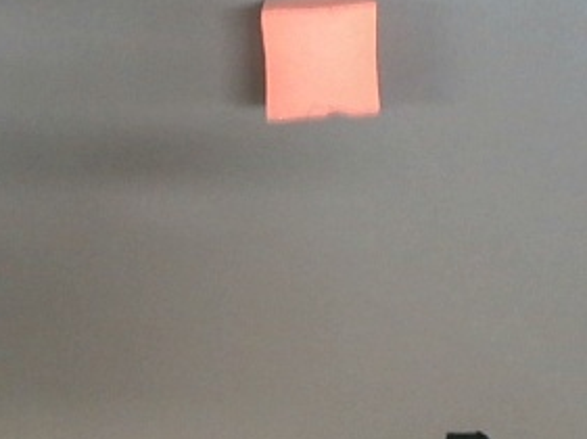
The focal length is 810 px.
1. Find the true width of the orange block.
6.1 cm
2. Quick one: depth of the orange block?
44.3 cm
